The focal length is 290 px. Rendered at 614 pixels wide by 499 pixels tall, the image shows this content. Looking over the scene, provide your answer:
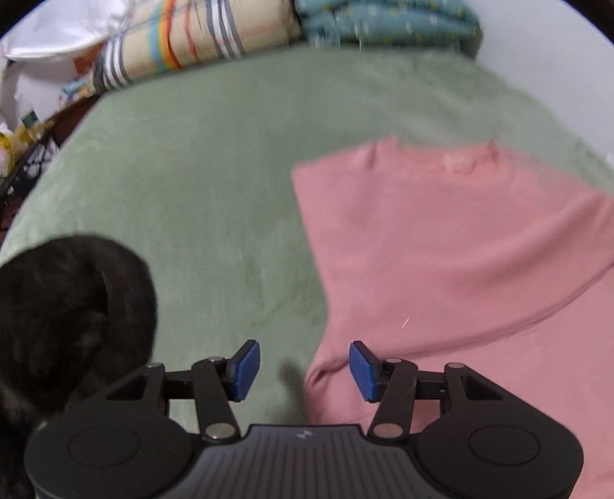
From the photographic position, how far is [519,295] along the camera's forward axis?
185mm

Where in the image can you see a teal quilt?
(388, 23)

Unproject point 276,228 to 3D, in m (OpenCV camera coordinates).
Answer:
(-0.024, -0.042, 0.248)

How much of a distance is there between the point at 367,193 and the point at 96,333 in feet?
0.85

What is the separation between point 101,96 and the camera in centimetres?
66.3

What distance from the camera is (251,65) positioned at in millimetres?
565

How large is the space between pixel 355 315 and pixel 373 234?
7.2 centimetres

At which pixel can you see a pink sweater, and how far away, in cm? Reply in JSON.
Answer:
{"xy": [441, 245], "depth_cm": 21.2}

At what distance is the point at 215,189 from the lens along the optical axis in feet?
0.94

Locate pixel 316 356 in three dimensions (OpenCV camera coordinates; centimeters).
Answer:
(0.7, 5.2, 18.0)

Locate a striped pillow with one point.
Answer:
(184,42)

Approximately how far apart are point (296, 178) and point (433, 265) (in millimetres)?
152

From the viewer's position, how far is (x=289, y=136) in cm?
33.3

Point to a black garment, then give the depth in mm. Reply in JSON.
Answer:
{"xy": [65, 314], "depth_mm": 165}

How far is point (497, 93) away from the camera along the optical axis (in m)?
0.46

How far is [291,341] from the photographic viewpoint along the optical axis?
0.633 feet

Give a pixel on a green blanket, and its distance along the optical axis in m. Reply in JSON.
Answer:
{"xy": [215, 184], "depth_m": 0.290}

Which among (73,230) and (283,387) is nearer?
(283,387)

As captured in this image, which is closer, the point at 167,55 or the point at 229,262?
the point at 229,262

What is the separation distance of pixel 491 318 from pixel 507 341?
0.90 inches

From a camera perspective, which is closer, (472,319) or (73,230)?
(472,319)

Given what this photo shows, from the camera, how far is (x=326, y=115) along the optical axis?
362mm
